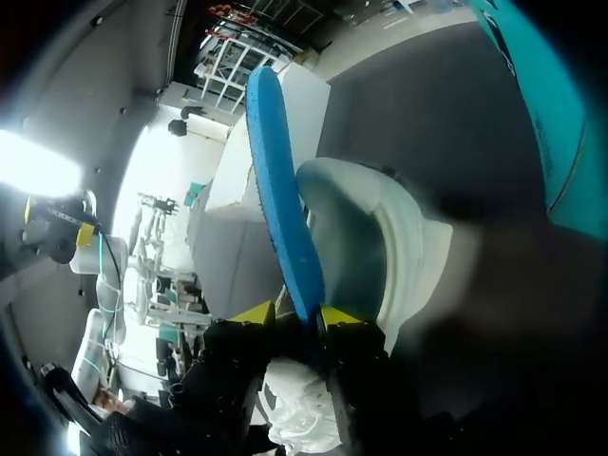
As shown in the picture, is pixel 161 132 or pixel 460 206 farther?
pixel 161 132

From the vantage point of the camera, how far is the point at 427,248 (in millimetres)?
123

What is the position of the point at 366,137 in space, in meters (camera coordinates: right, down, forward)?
(0.088, -0.119, 0.227)

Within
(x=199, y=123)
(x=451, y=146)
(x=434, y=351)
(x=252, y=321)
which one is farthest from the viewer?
(x=199, y=123)

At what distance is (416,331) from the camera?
0.129 m

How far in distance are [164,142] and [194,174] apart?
1.129 meters

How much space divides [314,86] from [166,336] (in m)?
2.658

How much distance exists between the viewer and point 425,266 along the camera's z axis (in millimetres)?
123

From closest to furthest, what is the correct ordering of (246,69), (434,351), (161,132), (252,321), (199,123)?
(252,321), (434,351), (246,69), (161,132), (199,123)

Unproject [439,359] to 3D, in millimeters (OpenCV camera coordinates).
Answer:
(112, 102, 103)

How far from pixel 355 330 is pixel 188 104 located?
5452mm

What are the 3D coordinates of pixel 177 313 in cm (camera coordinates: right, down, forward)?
(-130.4, 89.6, 176.0)

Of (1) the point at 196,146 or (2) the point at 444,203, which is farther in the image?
(1) the point at 196,146

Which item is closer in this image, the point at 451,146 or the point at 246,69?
the point at 451,146

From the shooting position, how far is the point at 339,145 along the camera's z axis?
26.9 centimetres

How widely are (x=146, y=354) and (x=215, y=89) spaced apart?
6.560 meters

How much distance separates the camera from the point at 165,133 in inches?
138.78

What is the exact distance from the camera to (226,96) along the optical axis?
4.024 meters

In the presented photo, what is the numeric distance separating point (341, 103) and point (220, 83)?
4.893 m

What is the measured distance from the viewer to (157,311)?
61.94 inches

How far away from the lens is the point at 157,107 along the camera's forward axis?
326.7 cm

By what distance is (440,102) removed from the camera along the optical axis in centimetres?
13.9

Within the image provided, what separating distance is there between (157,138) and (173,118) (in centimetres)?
63.4
